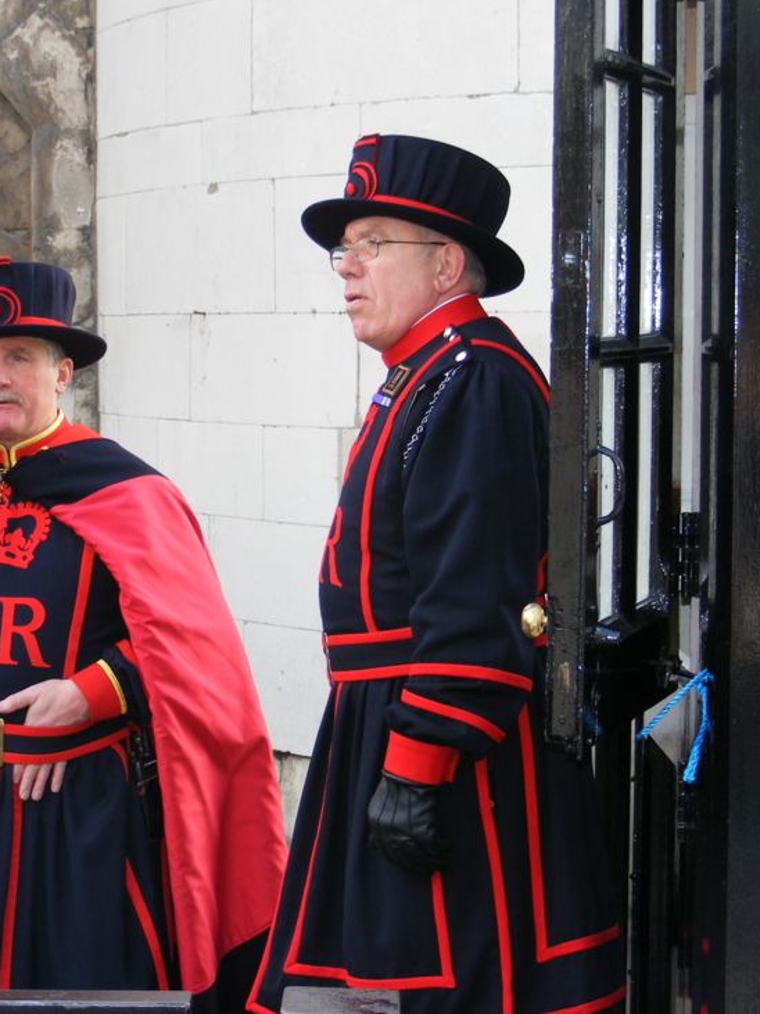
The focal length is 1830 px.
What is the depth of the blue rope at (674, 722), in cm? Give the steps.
Opposite edges: (713, 674), (679, 778)
Physical span ≈ 13.0 cm
Span in the image = √((713 − 679)² + (778 − 674)²) = 109 px
Depth = focal length × physical span ÷ span in the image = 1830 × 13.0 ÷ 109 = 218.3 cm
